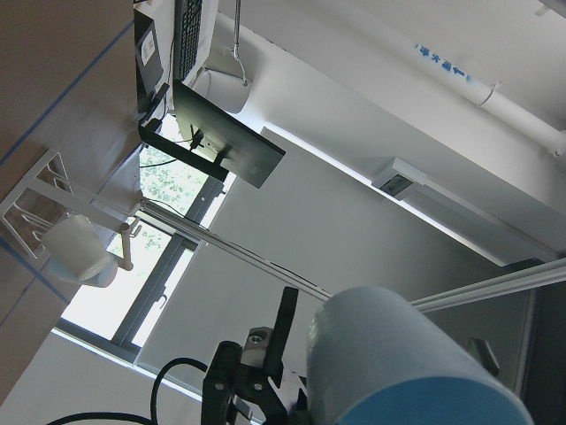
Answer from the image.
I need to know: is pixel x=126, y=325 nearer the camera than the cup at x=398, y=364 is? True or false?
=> false
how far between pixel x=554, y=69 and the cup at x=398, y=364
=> 293.9 cm or so.
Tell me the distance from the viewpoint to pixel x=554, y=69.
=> The depth is 245.9 cm.
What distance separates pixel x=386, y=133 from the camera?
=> Maybe 248.0 cm.
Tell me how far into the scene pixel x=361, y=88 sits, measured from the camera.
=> Roughly 230.8 cm from the viewpoint.
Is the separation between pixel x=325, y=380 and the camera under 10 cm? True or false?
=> false
